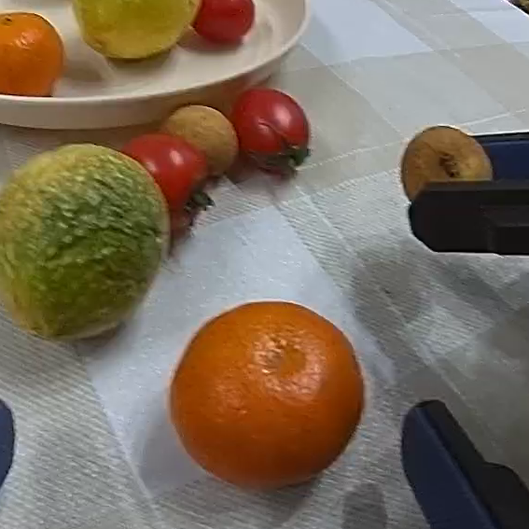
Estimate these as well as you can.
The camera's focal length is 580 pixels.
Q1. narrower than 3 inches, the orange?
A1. yes

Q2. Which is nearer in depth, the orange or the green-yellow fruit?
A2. the orange

